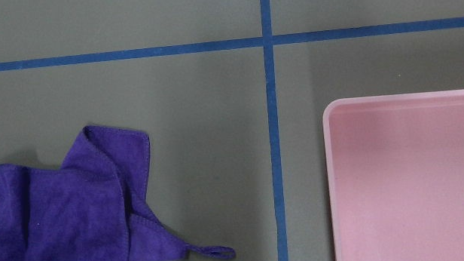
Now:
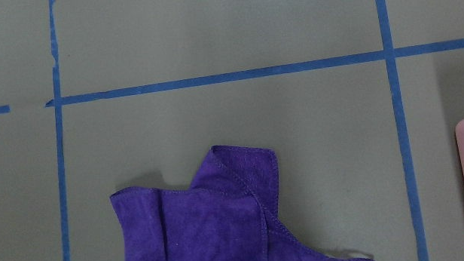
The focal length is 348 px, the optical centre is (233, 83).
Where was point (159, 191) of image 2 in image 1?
[26, 170]
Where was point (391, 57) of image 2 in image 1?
[269, 44]
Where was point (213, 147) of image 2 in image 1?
[86, 127]
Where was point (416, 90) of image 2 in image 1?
[290, 79]
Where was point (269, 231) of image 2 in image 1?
[132, 215]
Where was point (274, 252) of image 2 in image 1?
[136, 237]
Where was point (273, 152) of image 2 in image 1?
[146, 136]
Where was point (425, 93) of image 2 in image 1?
[298, 83]
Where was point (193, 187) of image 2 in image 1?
[64, 167]
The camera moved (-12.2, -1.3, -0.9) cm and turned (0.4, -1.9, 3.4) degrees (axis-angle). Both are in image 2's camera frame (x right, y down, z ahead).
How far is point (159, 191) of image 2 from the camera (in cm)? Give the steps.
Match in image 1: (26, 170)
Lens distortion: small
With the camera's turn undone = (26, 170) rotated by (-0.4, 1.9, -3.4) degrees = (46, 183)
Parallax in x = 46 - 159 = -113 px
Pixels from centre = 46 - 233 = -187 px
Depth = (focal length · move right - pixels from centre · move ahead) / parallax = (348 · (-12.2) - (-187) · (-0.9)) / (-113) = (-4245.6 - 168.3) / (-113) = -4413.9 / (-113) = 39.1 cm
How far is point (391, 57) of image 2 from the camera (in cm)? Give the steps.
Match in image 1: (269, 44)
Lens distortion: small
With the camera's turn undone = (269, 44) rotated by (-0.4, 1.9, -3.4) degrees = (278, 44)
Parallax in x = 278 - 391 = -113 px
Pixels from centre = 278 - 233 = 45 px
Depth = (focal length · move right - pixels from centre · move ahead) / parallax = (348 · (-12.2) - 45 · (-0.9)) / (-113) = (-4245.6 - (-40.5)) / (-113) = -4205.1 / (-113) = 37.2 cm
